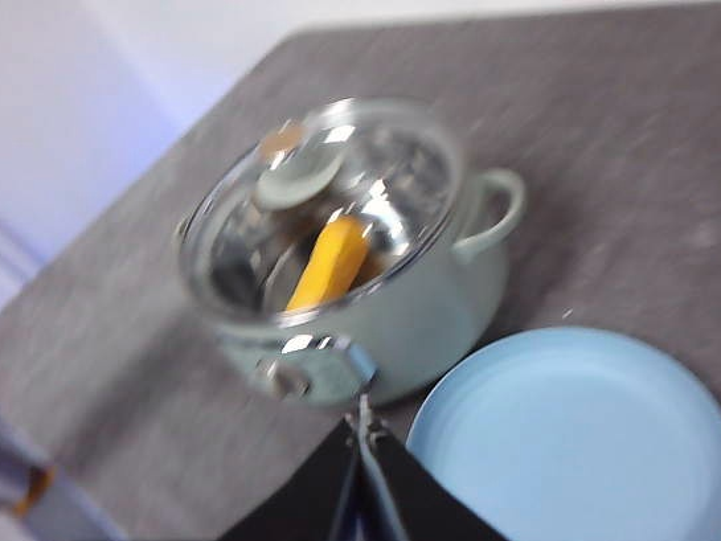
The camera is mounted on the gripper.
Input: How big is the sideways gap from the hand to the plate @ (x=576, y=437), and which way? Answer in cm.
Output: right 14.5 centimeters
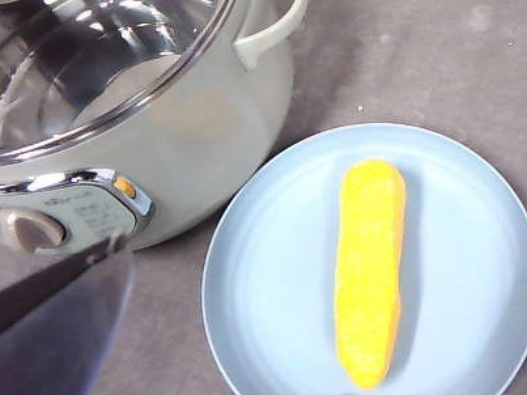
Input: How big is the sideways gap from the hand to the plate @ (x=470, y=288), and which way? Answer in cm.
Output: right 7.7 centimeters
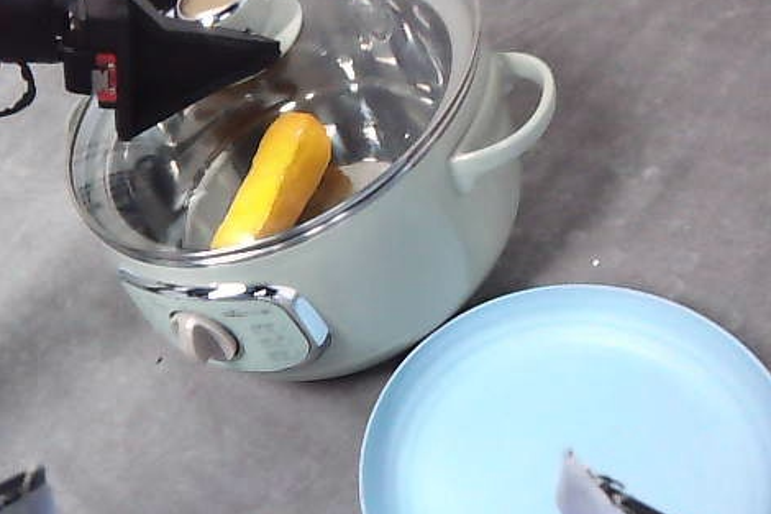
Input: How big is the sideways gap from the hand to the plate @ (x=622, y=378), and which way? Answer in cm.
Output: right 16.0 centimeters
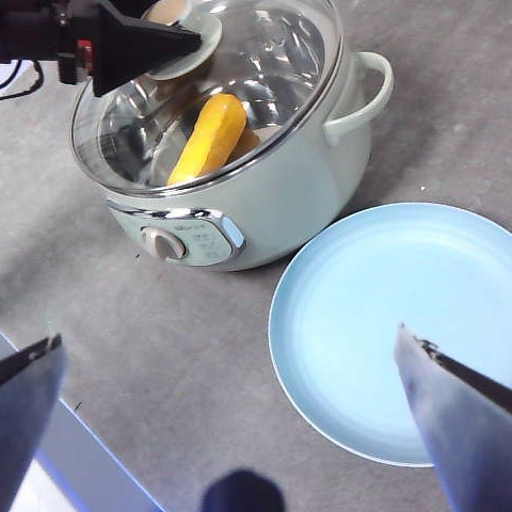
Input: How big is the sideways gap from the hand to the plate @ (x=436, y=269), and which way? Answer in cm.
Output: right 15.8 centimeters
